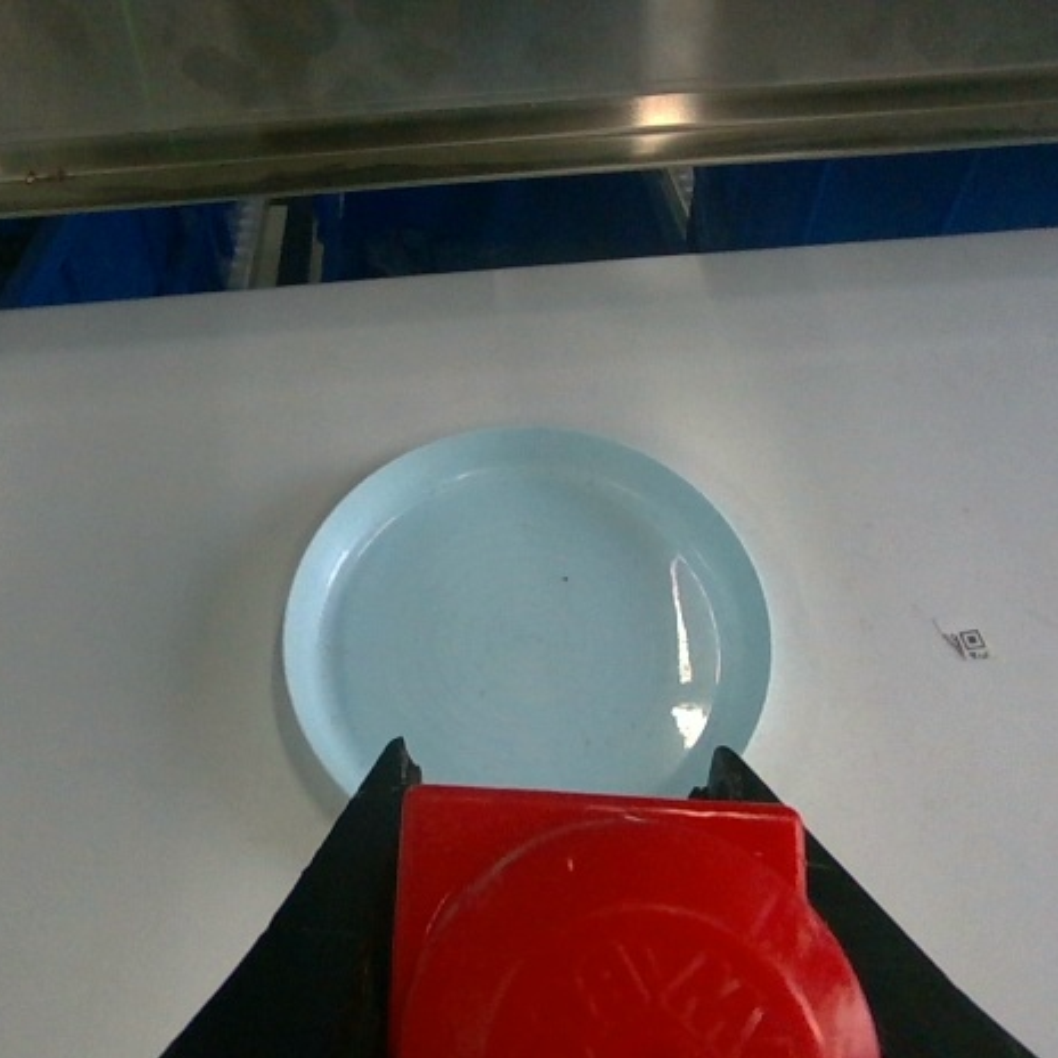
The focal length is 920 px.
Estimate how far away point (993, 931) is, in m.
0.304
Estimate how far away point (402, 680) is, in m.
0.350
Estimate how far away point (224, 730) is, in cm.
34.3
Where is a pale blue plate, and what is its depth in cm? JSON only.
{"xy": [527, 605], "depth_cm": 36.6}
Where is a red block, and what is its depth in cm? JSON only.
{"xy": [619, 949], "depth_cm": 6.3}
